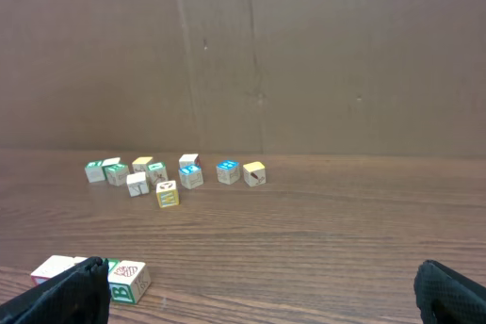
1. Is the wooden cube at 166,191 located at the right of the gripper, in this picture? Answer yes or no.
No
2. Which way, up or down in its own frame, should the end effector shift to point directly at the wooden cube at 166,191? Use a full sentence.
For pointing at the wooden cube at 166,191, the required vertical shift in the tool frame is down.
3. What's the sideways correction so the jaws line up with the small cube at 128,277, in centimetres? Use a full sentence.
The left/right gap between the gripper fingers and the small cube at 128,277 measures 14.7 centimetres to the left.
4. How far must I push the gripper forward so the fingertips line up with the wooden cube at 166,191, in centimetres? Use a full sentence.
The wooden cube at 166,191 lies ahead of the gripper tips, along the gripper axis, by 34.2 centimetres.
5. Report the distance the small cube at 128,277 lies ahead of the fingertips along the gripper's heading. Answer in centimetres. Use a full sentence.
The approach-axis offset between the TCP and the small cube at 128,277 is 16.4 centimetres.
